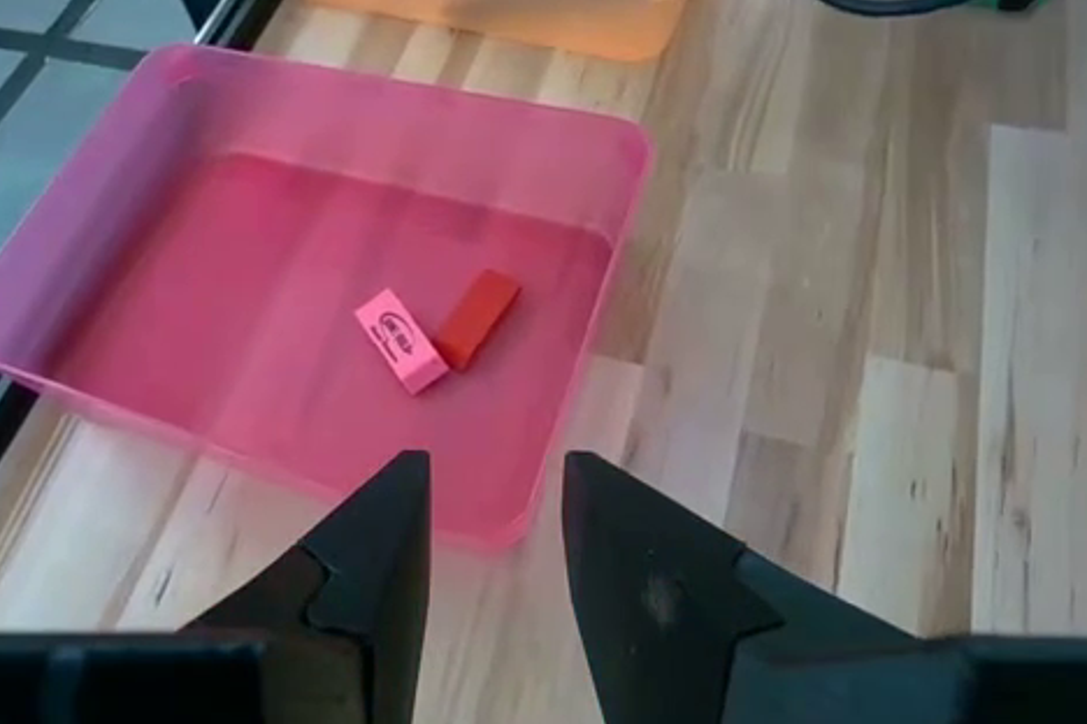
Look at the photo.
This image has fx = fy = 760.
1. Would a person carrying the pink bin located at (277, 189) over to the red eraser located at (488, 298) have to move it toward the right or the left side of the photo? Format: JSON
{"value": "right"}
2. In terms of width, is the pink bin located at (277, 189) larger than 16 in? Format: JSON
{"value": false}
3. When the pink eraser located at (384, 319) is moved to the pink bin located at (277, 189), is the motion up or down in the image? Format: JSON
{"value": "up"}
